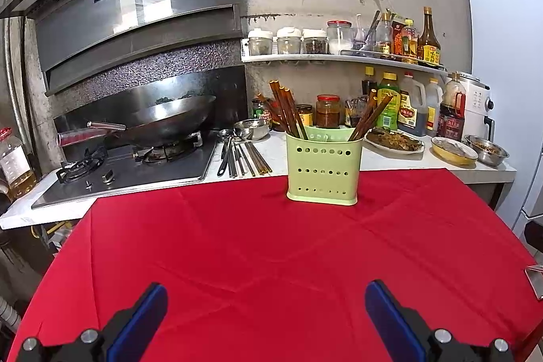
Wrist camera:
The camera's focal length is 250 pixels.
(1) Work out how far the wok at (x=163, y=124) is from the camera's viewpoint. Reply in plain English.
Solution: About 0.572 m from the camera.
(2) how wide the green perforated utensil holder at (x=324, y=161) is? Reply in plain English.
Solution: roughly 0.133 m
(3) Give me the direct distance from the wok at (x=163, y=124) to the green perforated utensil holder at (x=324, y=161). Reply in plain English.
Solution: 0.428 m
